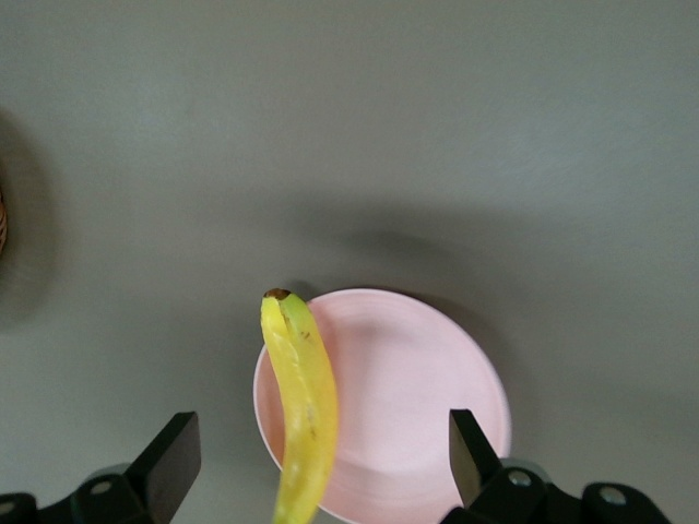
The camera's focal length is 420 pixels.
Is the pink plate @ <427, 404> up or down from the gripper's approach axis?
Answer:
down
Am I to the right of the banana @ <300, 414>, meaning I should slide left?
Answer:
yes
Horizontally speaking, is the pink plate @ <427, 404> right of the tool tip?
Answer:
yes
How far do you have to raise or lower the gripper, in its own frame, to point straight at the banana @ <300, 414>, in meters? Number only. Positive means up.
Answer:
-0.063
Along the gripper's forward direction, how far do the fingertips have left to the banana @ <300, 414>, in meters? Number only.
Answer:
0.131
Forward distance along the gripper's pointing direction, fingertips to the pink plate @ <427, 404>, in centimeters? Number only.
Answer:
15.1
